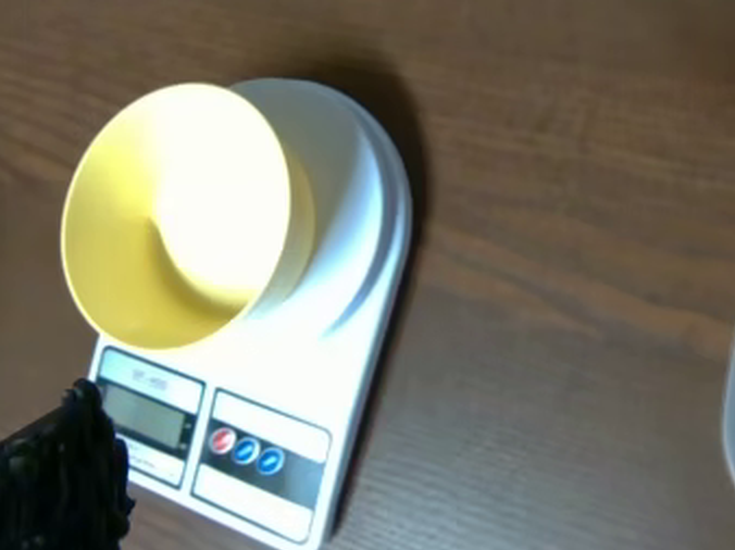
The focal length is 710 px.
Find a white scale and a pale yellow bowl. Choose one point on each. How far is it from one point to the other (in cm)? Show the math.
White scale: at (235, 409), depth ≈ 34.3 cm
Pale yellow bowl: at (188, 222), depth ≈ 34.5 cm
Gap in the image plane ≈ 9.4 cm
Depth gap = 34.5 − 34.3 = 0.2 cm
Total distance = √(gap in the image plane² + depth gap²) = √(9.4² + 0.2²) = 9.4 cm
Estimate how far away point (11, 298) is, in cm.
42.2
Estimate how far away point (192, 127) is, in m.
0.335
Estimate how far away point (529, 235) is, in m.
0.343
